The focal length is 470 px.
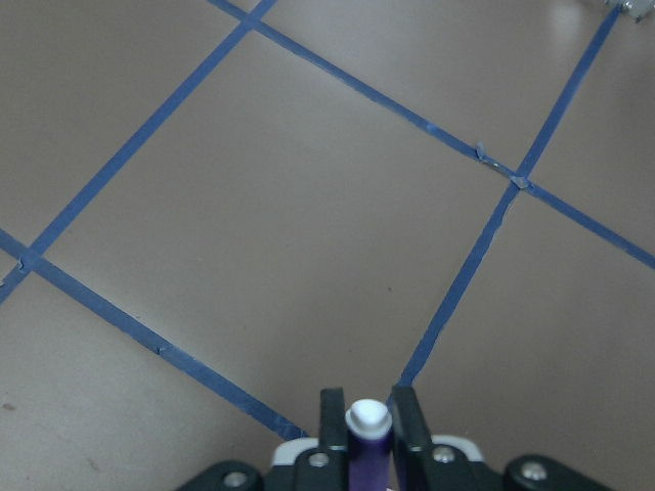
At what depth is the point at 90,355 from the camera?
0.281m

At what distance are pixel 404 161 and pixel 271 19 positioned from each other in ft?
0.508

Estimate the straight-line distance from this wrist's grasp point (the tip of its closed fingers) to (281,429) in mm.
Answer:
136

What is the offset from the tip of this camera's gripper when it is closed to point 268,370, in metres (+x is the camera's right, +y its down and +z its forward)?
(-0.051, 0.019, 0.129)

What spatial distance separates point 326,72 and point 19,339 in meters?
0.273

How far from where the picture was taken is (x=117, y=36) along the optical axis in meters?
0.350

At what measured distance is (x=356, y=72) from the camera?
36.4 cm

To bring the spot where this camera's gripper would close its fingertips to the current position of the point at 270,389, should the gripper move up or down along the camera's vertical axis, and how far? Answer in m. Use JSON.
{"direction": "down", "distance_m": 0.029}

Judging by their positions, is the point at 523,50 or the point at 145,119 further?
the point at 523,50

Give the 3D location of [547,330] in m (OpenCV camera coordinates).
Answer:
(0.144, 0.058, 0.316)

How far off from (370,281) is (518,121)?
6.94 inches

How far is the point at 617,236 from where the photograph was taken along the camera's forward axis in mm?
343

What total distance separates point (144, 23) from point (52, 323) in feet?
0.751

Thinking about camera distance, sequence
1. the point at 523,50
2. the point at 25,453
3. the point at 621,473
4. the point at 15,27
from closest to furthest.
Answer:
the point at 25,453, the point at 621,473, the point at 15,27, the point at 523,50

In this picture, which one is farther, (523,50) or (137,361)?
(523,50)

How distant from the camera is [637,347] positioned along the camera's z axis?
12.58 inches

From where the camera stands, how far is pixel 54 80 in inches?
13.14

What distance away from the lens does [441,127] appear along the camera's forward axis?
0.357 metres

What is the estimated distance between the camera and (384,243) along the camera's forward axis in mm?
323

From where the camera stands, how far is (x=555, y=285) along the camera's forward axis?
327mm

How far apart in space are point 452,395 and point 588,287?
12.6cm

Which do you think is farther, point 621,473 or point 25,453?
point 621,473

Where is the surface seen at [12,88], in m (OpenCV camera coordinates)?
(-0.223, -0.109, 0.329)

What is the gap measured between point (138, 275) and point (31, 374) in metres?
0.081

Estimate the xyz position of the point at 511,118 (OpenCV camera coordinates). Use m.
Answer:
(0.139, -0.098, 0.366)

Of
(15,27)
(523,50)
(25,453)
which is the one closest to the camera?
(25,453)

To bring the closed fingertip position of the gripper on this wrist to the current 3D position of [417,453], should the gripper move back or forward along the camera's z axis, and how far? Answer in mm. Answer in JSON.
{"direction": "back", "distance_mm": 42}
